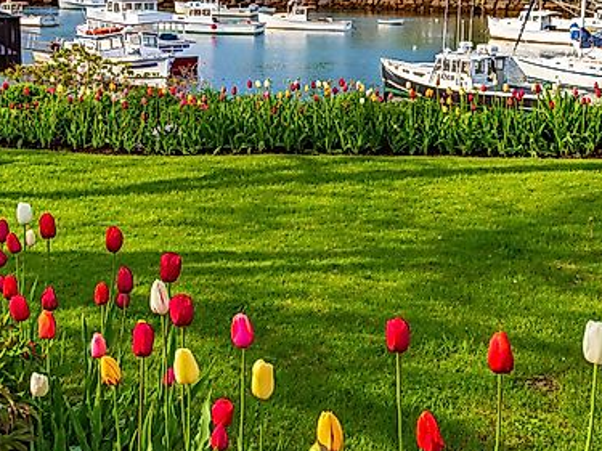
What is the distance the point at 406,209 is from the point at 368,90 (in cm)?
330

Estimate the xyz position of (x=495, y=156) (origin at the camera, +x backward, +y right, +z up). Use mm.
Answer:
(-9933, 1838, 655)

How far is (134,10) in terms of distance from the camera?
47403 millimetres

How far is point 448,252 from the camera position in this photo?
21.0 feet

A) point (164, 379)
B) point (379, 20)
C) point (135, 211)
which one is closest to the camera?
point (164, 379)

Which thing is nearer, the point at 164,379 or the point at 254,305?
the point at 164,379

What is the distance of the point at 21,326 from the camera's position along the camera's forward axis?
348 cm

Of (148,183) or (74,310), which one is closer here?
(74,310)

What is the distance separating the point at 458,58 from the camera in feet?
68.1

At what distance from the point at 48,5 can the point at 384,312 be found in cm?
7666

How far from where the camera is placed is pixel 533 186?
27.4 feet

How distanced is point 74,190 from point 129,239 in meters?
1.74

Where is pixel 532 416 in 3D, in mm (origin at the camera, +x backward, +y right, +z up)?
(-4078, 886, -729)

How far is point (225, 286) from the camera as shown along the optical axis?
5.69 meters

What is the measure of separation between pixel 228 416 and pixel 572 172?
282 inches

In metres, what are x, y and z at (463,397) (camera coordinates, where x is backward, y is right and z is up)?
(-4.23, 0.65, -0.68)

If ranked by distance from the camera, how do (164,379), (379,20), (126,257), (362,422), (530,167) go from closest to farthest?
1. (164,379)
2. (362,422)
3. (126,257)
4. (530,167)
5. (379,20)

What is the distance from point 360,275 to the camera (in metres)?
5.92

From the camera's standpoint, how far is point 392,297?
5.52m

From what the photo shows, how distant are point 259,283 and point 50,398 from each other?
270 centimetres

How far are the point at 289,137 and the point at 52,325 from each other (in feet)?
24.3

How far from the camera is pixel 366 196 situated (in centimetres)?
800

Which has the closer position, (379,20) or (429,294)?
(429,294)
